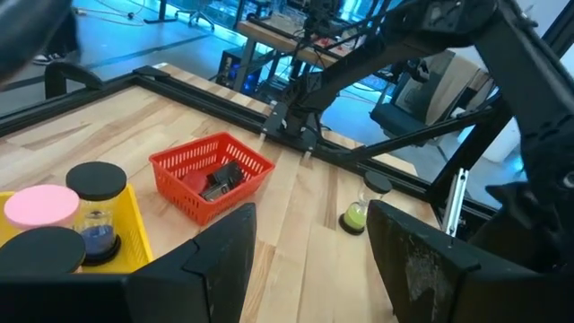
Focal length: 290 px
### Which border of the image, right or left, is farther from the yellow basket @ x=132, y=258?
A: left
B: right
B

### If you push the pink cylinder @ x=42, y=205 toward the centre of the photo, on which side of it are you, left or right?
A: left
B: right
A

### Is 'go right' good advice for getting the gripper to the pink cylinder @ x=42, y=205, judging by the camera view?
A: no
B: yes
A

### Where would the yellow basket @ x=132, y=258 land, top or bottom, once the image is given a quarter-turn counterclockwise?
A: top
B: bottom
B

